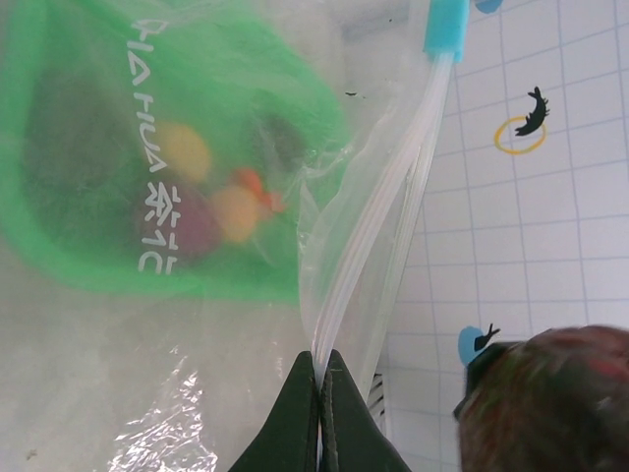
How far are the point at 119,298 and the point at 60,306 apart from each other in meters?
0.047

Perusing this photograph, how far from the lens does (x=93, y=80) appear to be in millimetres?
318

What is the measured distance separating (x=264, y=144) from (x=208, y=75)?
0.104m

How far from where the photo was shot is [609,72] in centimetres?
60.7

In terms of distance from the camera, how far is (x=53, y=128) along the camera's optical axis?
29.0cm

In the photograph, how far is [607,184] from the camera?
0.606 metres

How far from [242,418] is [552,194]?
597 mm

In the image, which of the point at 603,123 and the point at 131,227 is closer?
the point at 131,227

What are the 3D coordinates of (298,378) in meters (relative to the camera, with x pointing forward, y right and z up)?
(0.077, -0.003, -0.028)

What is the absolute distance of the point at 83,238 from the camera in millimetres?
305

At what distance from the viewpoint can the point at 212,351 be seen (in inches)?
16.29

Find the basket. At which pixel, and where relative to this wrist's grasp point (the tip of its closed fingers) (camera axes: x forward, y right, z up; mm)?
(59, 265), offset (194, -194, 12)

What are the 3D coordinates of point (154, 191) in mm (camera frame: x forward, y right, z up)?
(358, -148, 43)

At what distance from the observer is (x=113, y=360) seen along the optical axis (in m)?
0.320

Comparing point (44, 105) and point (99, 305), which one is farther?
point (99, 305)

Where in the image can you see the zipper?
[383, 206]

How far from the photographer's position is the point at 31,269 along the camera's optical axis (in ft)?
0.901

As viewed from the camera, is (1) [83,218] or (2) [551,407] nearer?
(2) [551,407]

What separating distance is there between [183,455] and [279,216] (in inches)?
11.04

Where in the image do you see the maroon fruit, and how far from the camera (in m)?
(550, 402), 0.183 m
